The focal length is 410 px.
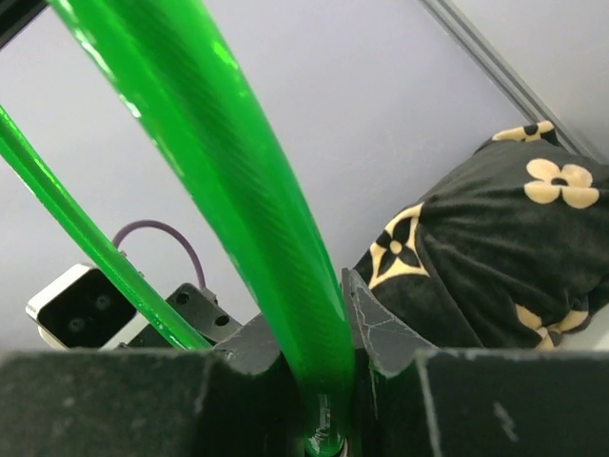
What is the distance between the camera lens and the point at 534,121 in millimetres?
776

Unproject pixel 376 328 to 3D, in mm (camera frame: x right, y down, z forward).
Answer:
(16, 22, 89)

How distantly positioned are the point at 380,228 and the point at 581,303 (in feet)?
1.16

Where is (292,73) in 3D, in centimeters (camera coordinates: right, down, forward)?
(-2.0, -28.2, 75.3)

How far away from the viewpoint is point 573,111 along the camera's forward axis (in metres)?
0.72

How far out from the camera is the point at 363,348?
0.08 meters

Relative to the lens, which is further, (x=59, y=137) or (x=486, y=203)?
(x=59, y=137)

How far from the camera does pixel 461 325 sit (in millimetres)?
504

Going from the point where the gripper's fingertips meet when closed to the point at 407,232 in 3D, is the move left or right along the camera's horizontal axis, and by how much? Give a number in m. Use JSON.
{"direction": "right", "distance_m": 0.148}

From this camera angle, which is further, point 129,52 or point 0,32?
point 0,32

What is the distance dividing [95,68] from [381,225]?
0.57m

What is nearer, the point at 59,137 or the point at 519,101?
the point at 59,137

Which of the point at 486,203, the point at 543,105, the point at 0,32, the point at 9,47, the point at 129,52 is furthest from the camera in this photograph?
the point at 0,32

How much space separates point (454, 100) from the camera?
2.545 feet

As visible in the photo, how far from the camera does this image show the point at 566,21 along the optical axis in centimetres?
59.4

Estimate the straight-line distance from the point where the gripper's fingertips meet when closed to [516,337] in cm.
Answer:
45.9

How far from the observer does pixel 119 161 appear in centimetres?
72.5

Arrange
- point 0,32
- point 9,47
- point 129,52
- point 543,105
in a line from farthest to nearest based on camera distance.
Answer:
point 0,32
point 543,105
point 9,47
point 129,52

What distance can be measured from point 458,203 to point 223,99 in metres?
0.57

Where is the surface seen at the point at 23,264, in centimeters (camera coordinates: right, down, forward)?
(-47.2, 6.0, 72.0)

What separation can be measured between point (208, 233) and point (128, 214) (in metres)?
0.14

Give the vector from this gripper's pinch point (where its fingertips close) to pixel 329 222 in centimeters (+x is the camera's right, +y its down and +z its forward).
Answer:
(4.0, -2.9, 61.8)

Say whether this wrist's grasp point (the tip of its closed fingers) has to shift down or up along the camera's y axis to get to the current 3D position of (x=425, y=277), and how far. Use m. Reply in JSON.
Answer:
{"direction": "down", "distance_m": 0.050}

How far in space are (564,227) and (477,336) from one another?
185 mm

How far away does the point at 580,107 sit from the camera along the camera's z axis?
2.284ft

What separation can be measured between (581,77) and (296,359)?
0.78 meters

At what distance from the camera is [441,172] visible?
77.9cm
